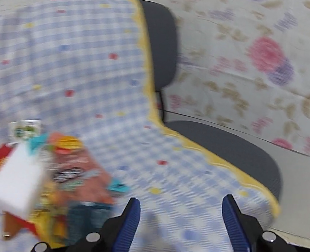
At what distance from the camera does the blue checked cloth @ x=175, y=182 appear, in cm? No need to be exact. 28
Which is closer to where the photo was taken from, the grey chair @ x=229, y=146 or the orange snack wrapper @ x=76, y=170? orange snack wrapper
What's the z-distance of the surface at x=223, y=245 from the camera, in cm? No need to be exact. 18
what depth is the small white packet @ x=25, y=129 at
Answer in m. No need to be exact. 0.27
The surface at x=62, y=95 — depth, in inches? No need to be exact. 14
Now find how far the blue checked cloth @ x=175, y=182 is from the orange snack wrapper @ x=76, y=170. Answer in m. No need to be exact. 0.15
